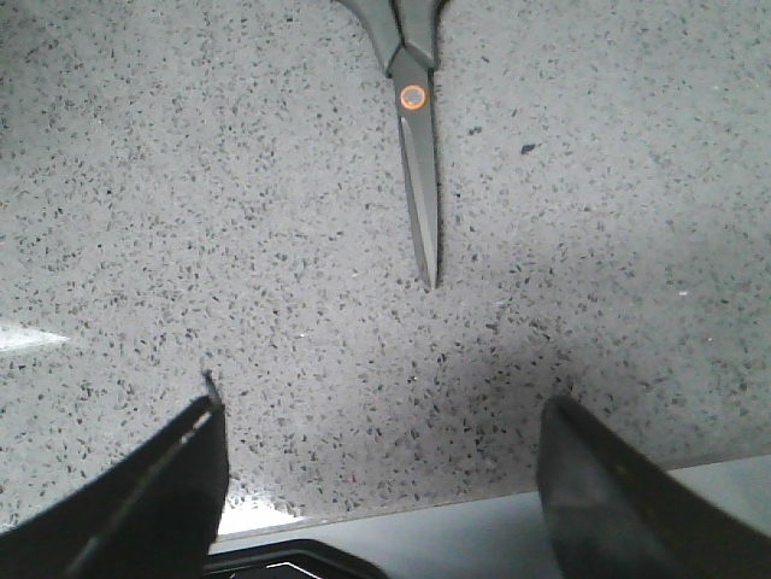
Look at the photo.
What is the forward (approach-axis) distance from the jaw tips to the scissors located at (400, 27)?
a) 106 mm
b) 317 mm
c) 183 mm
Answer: c
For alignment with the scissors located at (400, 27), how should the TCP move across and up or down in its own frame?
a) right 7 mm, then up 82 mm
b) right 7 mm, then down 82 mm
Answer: a
